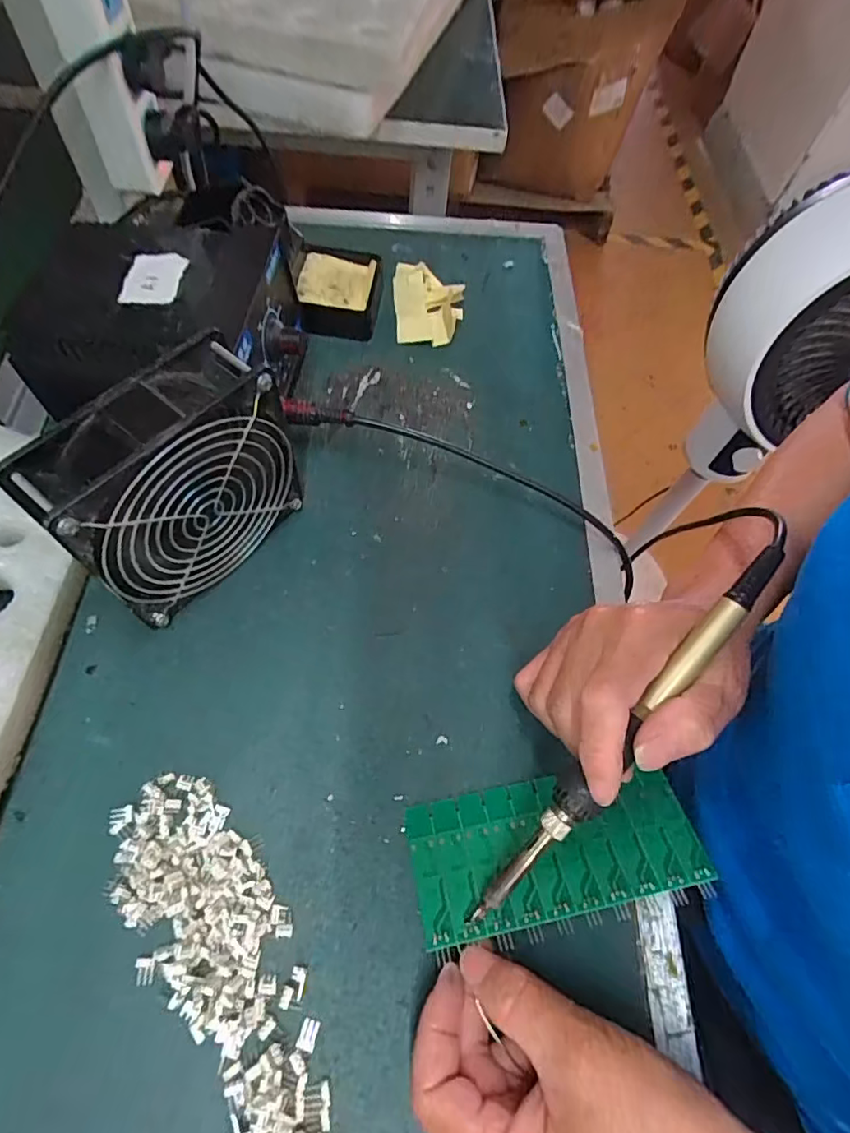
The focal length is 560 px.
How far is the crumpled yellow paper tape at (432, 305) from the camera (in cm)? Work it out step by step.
Opposite edges: (422, 262), (422, 344)
Real span ≈ 6.5 cm
Span in the image = 344 − 262 = 82 px
Depth = focal length × real span / span in the image = 560 × 6.5 / 82 = 44.4 cm
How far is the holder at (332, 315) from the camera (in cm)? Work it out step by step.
Opposite edges: (341, 250), (341, 339)
Real span ≈ 7.0 cm
Span in the image = 339 − 250 = 89 px
Depth = focal length × real span / span in the image = 560 × 7.0 / 89 = 44.0 cm
